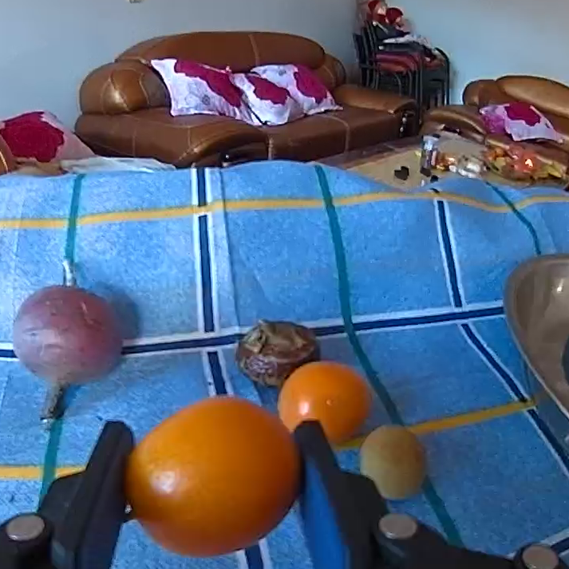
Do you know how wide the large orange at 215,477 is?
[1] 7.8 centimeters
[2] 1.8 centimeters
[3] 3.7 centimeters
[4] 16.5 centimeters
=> 3
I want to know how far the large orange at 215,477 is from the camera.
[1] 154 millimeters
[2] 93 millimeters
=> 2
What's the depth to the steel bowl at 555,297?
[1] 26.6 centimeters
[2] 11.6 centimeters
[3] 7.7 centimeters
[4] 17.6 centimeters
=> 1
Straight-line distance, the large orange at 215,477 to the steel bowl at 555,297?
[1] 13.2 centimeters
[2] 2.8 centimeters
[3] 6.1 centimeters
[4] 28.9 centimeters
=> 4
